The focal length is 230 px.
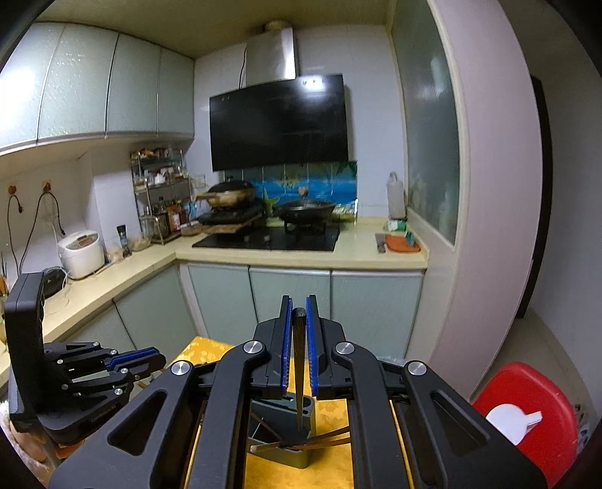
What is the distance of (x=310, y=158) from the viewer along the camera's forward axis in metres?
1.202

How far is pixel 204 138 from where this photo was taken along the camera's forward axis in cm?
142.2

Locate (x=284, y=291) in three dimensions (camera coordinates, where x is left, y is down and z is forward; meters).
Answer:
(0.062, 0.193, 1.001)

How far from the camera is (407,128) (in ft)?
3.567

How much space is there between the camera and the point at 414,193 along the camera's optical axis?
1.081m

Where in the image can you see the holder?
[280,453]

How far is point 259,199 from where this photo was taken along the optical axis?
1454 mm

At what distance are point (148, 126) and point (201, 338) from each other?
3.946 feet

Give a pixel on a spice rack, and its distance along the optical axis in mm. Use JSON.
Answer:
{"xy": [158, 199], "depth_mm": 1281}

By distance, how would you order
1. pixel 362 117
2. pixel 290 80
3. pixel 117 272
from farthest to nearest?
pixel 362 117 > pixel 290 80 > pixel 117 272

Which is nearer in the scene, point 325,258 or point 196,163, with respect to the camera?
point 325,258

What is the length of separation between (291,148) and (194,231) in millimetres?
770

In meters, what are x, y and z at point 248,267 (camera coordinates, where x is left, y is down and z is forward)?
(0.220, 0.088, 1.005)

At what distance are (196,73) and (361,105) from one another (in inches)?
49.23

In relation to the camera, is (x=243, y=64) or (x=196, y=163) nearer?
(x=243, y=64)

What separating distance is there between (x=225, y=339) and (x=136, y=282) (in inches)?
24.13

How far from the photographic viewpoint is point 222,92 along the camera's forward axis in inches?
50.45

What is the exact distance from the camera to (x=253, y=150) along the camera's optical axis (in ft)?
4.107

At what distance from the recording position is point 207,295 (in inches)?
44.50
